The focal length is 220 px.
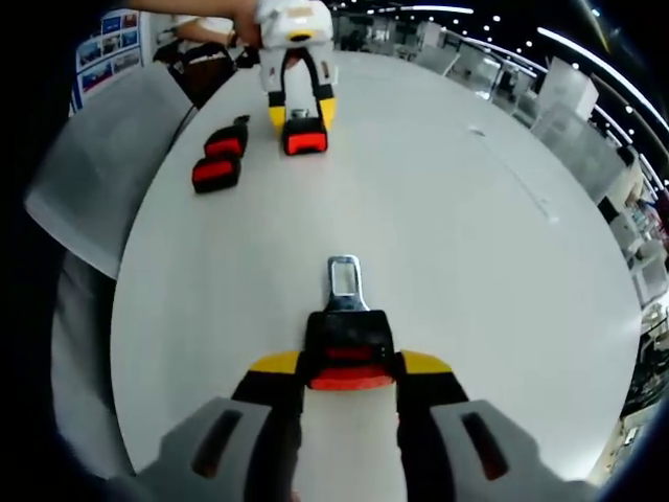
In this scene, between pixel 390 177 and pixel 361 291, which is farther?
pixel 390 177

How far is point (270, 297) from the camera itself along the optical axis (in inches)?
5.82

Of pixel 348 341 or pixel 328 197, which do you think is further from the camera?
pixel 328 197

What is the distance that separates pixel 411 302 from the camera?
0.155 m

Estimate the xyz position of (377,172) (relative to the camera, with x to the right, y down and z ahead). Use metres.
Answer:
(0.041, -0.094, 0.234)

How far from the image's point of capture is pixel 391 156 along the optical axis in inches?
10.11

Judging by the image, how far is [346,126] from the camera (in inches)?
11.65

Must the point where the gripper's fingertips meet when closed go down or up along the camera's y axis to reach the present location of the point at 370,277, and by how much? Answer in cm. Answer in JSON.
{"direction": "up", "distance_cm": 4.6}

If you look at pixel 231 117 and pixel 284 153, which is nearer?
pixel 284 153

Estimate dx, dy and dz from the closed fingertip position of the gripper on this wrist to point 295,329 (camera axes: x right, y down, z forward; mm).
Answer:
(-34, -13, 12)

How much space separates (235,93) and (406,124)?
437 mm

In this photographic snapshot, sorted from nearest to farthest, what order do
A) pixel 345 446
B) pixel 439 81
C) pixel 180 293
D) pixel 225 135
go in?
1. pixel 345 446
2. pixel 180 293
3. pixel 225 135
4. pixel 439 81

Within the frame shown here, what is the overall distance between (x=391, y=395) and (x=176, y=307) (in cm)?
16.8

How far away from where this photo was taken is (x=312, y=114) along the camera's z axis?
1.036ft

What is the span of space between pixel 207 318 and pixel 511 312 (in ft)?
0.829

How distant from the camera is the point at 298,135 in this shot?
214mm

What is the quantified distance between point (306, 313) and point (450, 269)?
122 mm

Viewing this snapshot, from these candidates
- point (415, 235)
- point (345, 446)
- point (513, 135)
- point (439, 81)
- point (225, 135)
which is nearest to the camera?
point (345, 446)

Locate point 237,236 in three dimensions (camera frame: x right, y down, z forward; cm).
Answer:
(-8.8, -1.6, 17.3)

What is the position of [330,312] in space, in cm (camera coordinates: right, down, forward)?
(-0.7, 3.4, 13.2)

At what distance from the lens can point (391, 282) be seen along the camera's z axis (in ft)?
0.532

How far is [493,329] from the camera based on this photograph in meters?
0.145

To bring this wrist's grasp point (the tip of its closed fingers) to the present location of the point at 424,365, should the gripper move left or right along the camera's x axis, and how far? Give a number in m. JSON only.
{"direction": "right", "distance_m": 0.034}

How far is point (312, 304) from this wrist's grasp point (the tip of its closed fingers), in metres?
0.044

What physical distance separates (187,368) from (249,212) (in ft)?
0.466

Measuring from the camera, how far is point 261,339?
13.2 cm

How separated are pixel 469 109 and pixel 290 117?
587 mm
